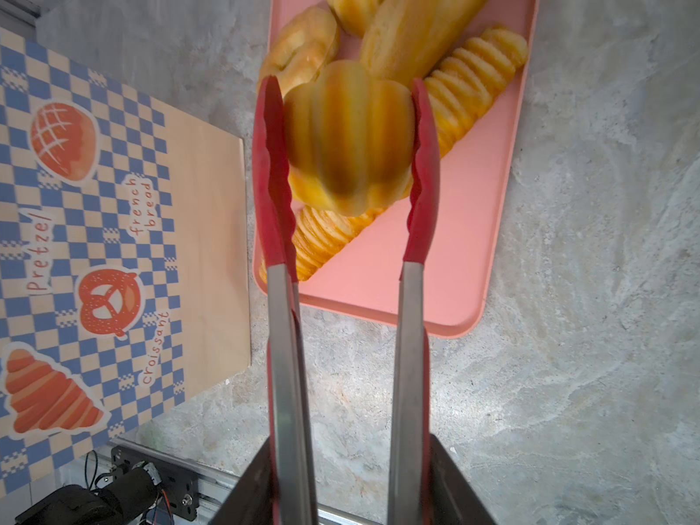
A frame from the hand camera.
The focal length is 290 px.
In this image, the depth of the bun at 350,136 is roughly 11.4 cm.
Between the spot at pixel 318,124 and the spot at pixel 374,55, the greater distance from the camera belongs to the spot at pixel 374,55.
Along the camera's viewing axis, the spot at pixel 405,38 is 25.3 cm out.
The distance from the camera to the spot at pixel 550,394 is 26.1 cm.
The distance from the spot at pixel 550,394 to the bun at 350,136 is 28.2 cm.
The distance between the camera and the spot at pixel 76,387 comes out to 22.3 cm.
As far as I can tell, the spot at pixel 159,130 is 28.5 cm from the camera.
